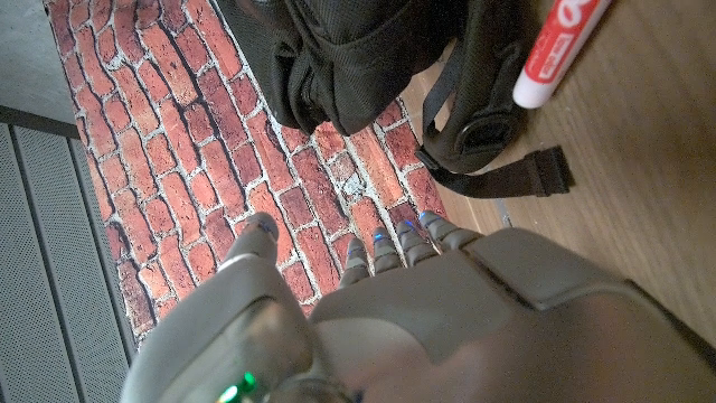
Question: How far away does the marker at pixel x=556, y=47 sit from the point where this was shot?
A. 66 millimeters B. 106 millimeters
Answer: B.

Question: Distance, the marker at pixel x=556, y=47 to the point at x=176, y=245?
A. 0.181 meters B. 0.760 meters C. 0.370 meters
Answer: B.

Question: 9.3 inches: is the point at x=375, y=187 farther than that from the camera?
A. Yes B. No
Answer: A.

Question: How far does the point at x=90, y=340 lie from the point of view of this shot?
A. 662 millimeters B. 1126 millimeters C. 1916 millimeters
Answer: B.

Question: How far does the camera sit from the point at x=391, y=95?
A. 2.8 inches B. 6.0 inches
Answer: B.

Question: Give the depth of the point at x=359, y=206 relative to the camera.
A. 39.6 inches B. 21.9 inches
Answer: B.

